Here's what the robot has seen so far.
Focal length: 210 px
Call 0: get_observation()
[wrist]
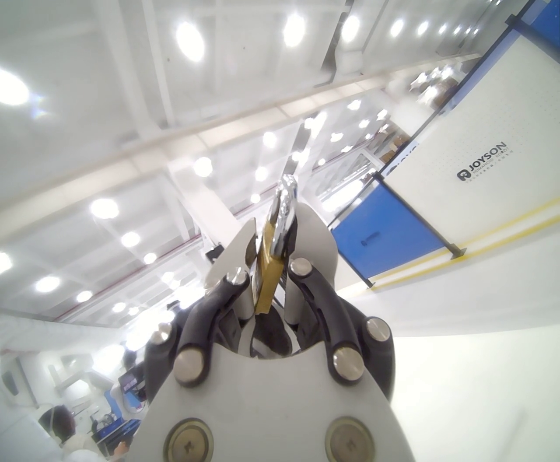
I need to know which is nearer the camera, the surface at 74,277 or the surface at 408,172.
The surface at 408,172
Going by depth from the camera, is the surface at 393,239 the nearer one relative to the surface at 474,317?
Nope
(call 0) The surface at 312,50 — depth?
3.42 meters
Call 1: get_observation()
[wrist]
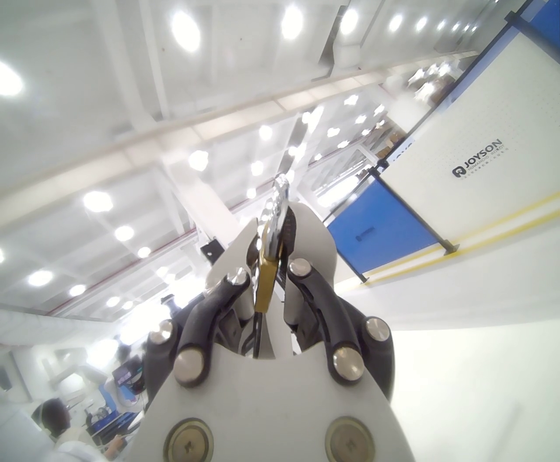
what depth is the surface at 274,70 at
3.39 meters
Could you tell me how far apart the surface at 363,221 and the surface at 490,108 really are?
1.72 meters
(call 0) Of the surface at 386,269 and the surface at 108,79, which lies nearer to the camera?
The surface at 108,79
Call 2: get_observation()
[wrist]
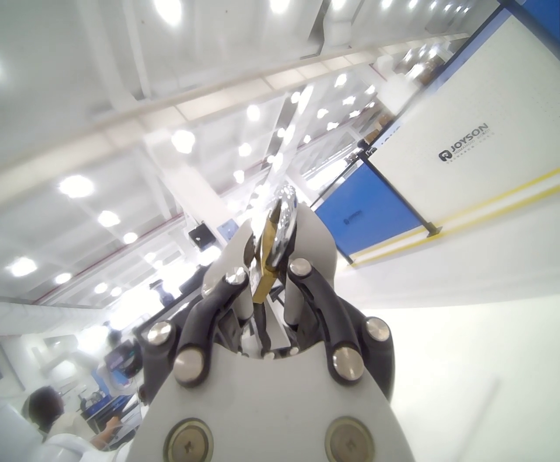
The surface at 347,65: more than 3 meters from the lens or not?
Yep
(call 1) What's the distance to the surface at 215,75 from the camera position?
2.90 meters
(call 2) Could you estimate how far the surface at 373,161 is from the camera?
2.26 meters
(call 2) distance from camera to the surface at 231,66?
3.15 meters
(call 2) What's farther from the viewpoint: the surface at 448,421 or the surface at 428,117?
The surface at 428,117
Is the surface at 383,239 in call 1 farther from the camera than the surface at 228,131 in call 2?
Nope
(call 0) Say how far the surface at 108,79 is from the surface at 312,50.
3.08 meters
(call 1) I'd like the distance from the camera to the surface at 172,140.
2.66 meters
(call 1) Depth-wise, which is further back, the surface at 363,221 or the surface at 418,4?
The surface at 418,4
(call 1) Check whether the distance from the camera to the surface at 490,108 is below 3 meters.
Yep
